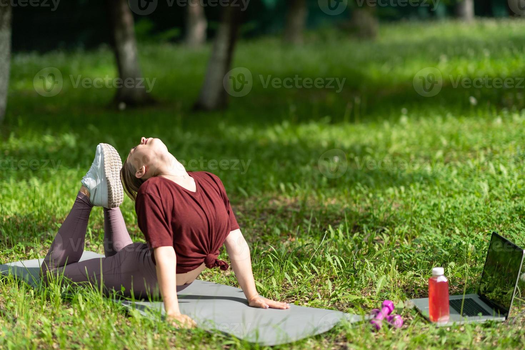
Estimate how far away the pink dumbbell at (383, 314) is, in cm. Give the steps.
Edges: (390, 300), (373, 326)
Physical size ≈ 18.1 cm
Size in pixels = √((390 − 373)² + (326 − 300)²) = 31 px
Focal length ≈ 1110 px
Depth = focal length × physical size / size in pixels = 1110 × 18.1 / 31 = 648.1 cm
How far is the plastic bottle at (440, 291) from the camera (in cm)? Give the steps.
Edges: (437, 267), (439, 322)
Physical size ≈ 32.1 cm
Size in pixels = √((439 − 437)² + (322 − 267)²) = 55 px
Depth = focal length × physical size / size in pixels = 1110 × 32.1 / 55 = 647.8 cm
